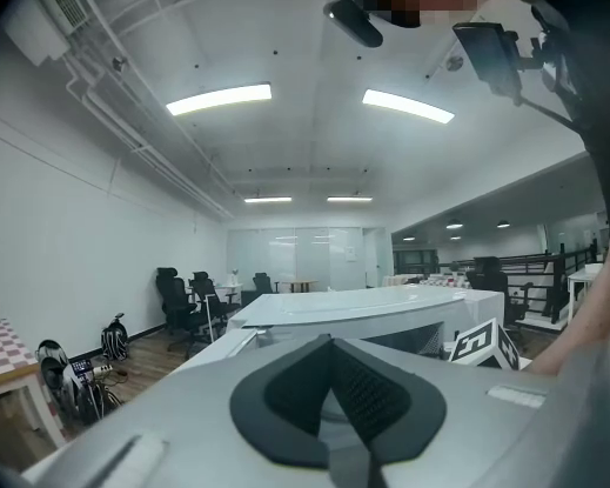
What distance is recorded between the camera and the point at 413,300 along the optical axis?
0.271 m

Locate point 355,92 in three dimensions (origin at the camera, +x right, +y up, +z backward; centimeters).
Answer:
(73.2, 247.3, -230.3)

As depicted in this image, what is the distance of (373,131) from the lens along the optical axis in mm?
3172

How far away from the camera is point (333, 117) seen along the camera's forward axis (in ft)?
9.542

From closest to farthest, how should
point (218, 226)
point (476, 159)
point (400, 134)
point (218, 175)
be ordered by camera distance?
point (476, 159) → point (400, 134) → point (218, 175) → point (218, 226)

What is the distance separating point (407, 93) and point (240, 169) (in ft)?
14.142

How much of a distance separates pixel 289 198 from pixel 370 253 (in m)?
3.349

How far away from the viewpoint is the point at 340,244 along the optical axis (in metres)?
5.758

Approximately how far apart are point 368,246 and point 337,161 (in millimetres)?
3074

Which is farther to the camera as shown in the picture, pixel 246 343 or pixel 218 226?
pixel 218 226

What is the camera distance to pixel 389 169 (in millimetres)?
4565

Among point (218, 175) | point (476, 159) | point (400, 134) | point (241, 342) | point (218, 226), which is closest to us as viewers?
point (241, 342)

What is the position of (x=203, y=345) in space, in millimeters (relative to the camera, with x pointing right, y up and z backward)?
(-1750, -1669, -2600)

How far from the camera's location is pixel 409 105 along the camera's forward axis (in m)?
1.528

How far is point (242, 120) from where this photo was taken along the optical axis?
2973mm

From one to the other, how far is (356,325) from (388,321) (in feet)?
0.164

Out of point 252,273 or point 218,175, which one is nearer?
point 218,175

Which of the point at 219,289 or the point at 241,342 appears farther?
the point at 219,289

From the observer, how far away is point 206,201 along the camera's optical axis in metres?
4.251

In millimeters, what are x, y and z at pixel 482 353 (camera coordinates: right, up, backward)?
(186, -119, -114)

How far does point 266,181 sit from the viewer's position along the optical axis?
5191 millimetres

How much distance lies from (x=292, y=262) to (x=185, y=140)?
4.294m

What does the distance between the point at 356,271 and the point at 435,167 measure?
380.1cm
